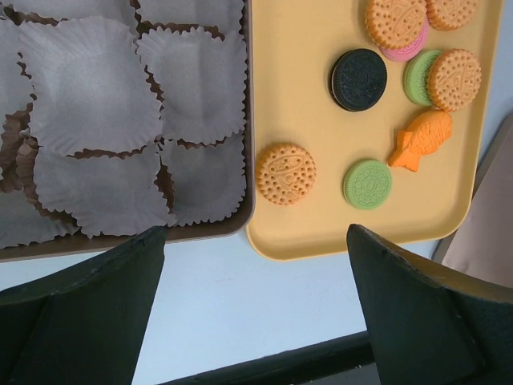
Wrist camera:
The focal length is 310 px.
Question: How big is the sideways gap from the hand to the tan round at (285, 168), and which way?
1) 2.2 centimeters right
2) 2.2 centimeters left
Answer: 1

Question: Does the pink disc at (409, 52) lie on the left-hand or right-hand side of the gripper?
1) left
2) right
Answer: 2

Question: How far should the hand move laterally to line up with the black cookie at (358, 74)?
1) 7.8 centimeters right
2) 7.8 centimeters left
Answer: 1

